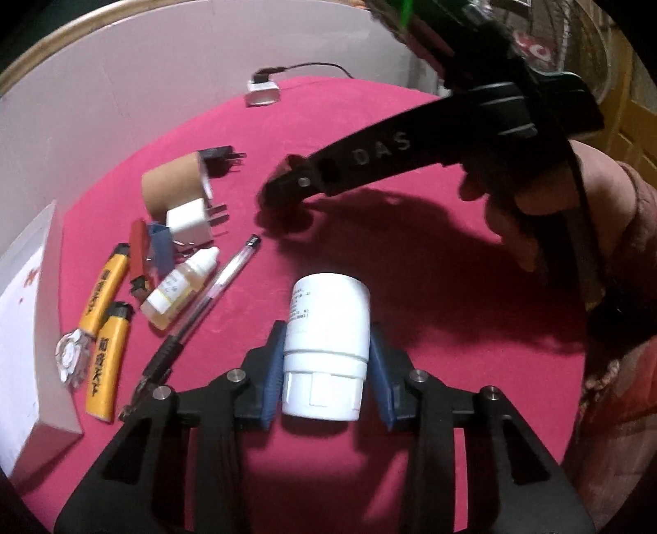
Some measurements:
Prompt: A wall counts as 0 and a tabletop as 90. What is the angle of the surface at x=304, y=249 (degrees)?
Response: Approximately 90°

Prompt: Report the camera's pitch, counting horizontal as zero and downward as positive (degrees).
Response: Approximately 54°

